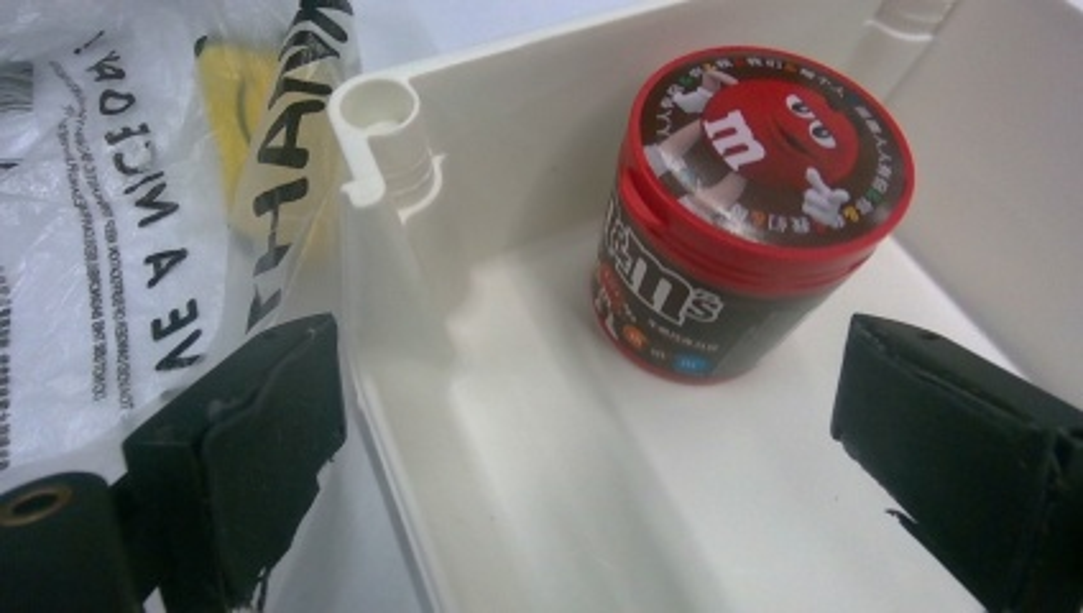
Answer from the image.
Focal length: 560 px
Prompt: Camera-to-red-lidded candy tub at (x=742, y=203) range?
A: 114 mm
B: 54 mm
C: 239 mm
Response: A

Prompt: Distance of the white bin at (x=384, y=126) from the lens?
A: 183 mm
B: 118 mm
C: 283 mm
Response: B

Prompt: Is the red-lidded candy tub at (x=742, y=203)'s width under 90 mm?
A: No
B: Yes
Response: B

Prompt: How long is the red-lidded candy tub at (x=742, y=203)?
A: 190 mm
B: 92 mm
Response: B

